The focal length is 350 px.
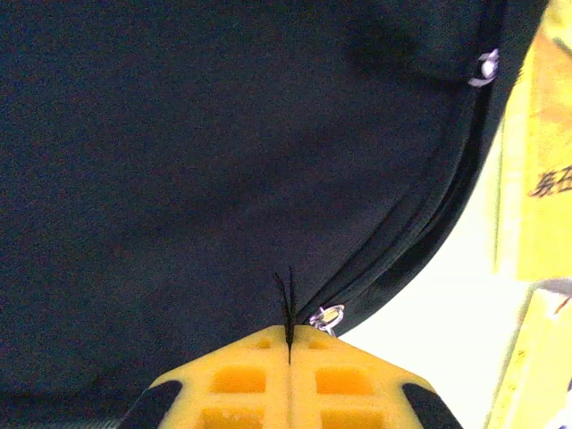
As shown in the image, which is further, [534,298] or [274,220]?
[534,298]

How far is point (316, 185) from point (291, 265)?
4.3 cm

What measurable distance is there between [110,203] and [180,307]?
2.28 inches

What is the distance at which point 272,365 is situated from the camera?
71 millimetres

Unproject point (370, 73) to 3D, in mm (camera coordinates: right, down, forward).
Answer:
(44, -74, 183)

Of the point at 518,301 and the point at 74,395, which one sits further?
the point at 518,301

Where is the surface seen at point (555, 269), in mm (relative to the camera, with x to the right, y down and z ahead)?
(173, 35, 223)

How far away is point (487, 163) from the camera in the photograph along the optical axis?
19.9 centimetres

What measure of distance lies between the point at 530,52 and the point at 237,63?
0.16 metres

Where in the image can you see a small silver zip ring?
[327, 316]

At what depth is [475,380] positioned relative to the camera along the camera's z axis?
0.22m

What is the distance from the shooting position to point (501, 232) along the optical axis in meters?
0.21

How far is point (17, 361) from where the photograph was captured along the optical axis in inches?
5.96

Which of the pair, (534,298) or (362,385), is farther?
(534,298)

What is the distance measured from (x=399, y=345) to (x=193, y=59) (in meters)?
0.19

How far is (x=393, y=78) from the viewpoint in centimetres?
18.8

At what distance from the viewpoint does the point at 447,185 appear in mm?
191

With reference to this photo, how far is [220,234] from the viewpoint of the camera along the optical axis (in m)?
0.17
